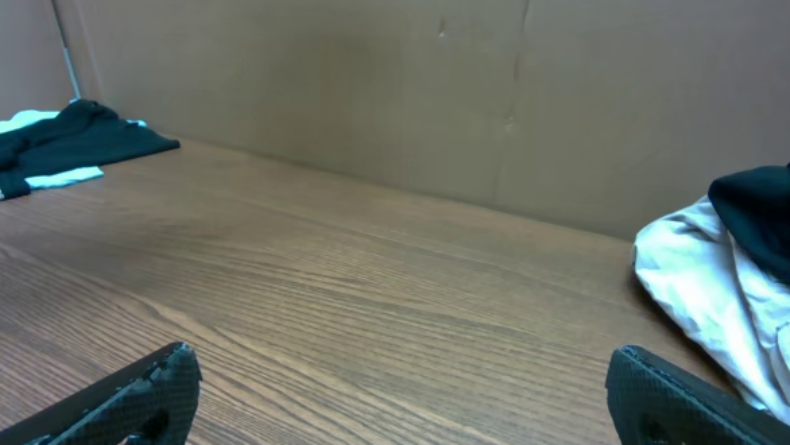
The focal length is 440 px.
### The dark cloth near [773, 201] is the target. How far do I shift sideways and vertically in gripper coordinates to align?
31.1cm right / 7.6cm down

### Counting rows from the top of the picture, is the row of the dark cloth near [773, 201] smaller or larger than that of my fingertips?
smaller

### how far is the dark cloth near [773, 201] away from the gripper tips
roughly 41.6cm

